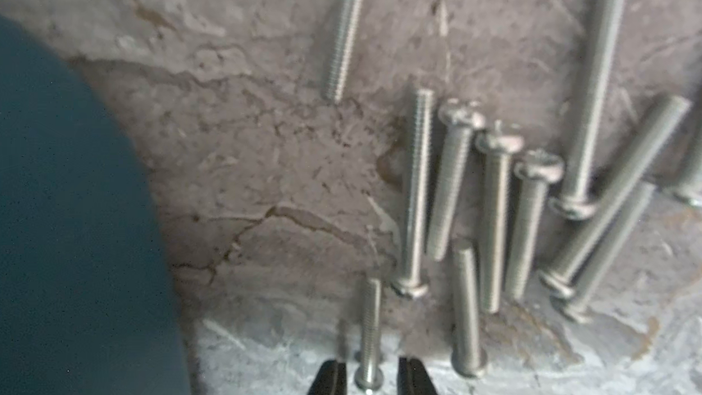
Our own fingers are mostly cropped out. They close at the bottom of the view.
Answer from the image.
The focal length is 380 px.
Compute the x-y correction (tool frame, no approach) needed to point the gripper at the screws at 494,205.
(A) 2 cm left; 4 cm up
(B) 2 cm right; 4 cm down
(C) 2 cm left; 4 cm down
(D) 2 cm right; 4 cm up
(D)
